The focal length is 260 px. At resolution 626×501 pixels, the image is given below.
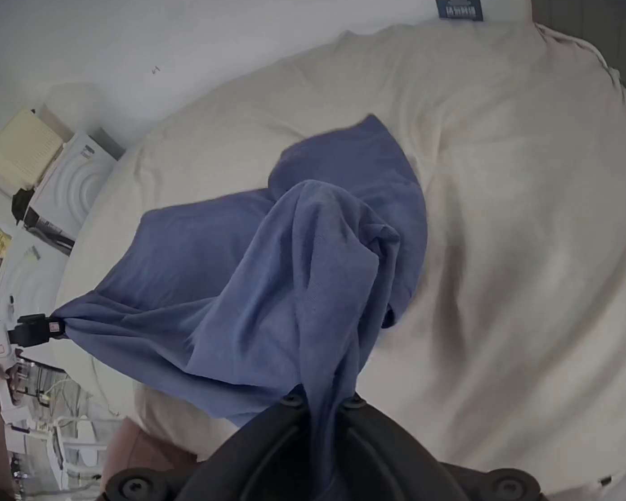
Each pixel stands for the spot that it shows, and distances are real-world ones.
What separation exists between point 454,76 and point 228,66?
0.969 meters

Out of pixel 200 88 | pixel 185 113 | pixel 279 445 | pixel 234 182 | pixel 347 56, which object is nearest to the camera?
pixel 279 445

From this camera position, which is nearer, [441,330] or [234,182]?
[441,330]

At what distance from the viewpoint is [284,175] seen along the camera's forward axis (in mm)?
354

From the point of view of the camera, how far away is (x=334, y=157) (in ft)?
1.100

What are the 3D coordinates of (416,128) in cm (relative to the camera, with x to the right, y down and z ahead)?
(14.6, -17.8, 32.3)

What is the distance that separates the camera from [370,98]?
0.409m

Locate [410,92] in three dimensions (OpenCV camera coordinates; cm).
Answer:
(16.5, -27.9, 37.4)

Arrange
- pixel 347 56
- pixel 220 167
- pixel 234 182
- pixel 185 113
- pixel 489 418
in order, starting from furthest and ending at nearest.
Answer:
pixel 185 113
pixel 347 56
pixel 220 167
pixel 234 182
pixel 489 418

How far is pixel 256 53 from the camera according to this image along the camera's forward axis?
861 mm

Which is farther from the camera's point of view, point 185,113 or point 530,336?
point 185,113

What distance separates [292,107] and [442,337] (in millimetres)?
514

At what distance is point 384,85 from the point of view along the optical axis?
1.376 ft

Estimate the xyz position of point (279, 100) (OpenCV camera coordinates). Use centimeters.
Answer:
(-8.1, -36.0, 54.8)

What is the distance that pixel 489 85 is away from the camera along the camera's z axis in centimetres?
31.4

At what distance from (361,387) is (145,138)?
139.0 centimetres

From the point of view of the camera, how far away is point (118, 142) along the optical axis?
127.2 centimetres

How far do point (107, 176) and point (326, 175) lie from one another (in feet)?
5.062

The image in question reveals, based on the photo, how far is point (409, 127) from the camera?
12.96 inches

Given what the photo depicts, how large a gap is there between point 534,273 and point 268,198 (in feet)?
1.104

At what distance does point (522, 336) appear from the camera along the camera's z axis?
16.6 centimetres

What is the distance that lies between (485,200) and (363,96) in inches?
12.23

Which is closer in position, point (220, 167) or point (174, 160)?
point (220, 167)
